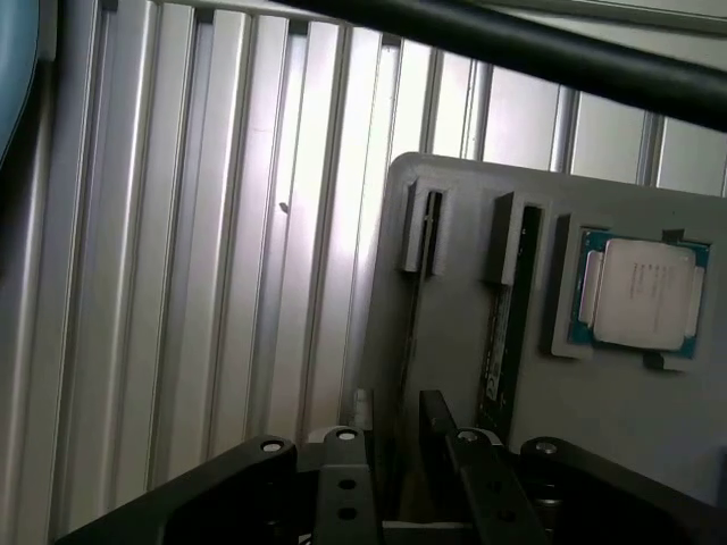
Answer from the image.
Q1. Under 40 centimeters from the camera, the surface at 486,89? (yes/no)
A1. yes

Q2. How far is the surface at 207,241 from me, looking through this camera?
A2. The depth is 19.2 centimeters.

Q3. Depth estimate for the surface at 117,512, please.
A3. It's 7.7 centimeters away.

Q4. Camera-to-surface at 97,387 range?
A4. I'd estimate 19.2 centimeters.

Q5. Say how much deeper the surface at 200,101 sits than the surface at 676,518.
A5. I'd say 11.6 centimeters.

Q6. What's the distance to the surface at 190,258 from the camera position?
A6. Approximately 19.2 centimeters.

